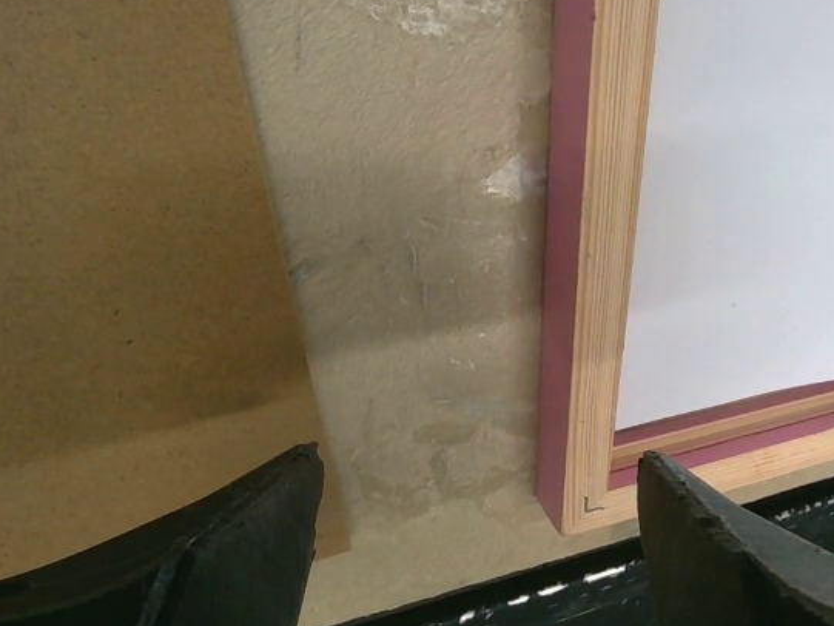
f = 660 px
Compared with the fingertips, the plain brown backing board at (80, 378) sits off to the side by 88mm to the left.
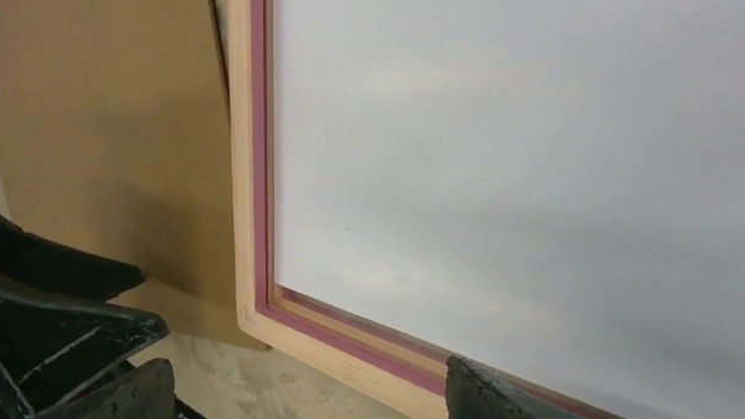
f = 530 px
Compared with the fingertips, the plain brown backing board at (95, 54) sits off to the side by 143mm to the left.
